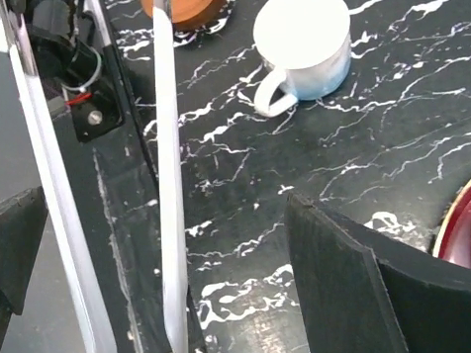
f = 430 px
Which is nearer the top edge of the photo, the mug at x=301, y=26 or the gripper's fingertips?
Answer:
The mug at x=301, y=26 is nearer the top of the photo than the gripper's fingertips.
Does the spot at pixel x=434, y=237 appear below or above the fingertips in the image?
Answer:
In the image, the spot at pixel x=434, y=237 is below the fingertips.
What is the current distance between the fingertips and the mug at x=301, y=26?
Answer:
Looks like 303 millimetres.
